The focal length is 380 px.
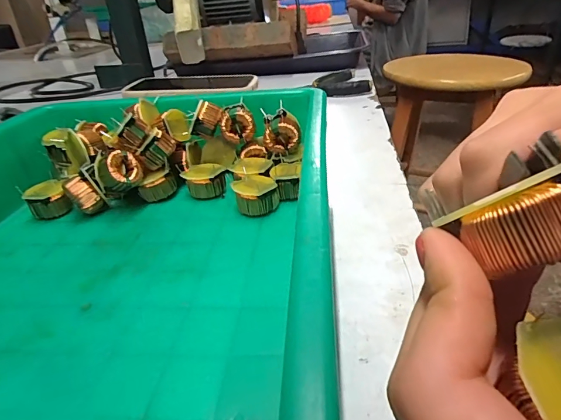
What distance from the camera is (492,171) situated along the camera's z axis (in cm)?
13.0

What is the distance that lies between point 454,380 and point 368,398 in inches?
3.24

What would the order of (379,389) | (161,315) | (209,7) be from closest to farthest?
(379,389), (161,315), (209,7)

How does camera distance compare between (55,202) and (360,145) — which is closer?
(55,202)

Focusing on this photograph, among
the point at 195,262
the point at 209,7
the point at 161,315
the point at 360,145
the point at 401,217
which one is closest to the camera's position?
the point at 161,315

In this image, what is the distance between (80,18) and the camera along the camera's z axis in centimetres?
134.2

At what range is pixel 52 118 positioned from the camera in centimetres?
31.3

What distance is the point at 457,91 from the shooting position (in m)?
0.719

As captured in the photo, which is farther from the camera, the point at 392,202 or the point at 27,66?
the point at 27,66

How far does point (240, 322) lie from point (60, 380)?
0.076m

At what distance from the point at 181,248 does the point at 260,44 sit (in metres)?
0.474

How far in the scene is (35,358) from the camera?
0.167 meters

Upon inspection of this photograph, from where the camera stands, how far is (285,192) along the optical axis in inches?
10.35

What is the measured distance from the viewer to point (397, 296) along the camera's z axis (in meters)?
0.183

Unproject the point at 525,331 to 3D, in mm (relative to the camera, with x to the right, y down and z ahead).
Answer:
(53, 27, 83)

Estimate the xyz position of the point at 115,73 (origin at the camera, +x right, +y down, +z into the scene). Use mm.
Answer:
(-293, -243, 675)

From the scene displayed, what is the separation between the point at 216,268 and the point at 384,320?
9.4 centimetres

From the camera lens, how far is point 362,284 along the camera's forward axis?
192 millimetres

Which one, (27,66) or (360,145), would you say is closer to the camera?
(360,145)

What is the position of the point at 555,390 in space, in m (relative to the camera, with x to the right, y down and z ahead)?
(0.053, 0.035, 0.073)

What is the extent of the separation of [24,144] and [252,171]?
0.608ft

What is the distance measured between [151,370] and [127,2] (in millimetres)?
677

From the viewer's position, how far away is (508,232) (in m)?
0.085
